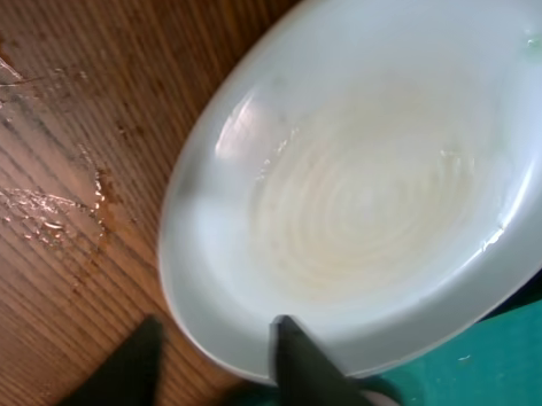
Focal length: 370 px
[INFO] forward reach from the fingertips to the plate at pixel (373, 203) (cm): 8.5
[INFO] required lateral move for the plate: right
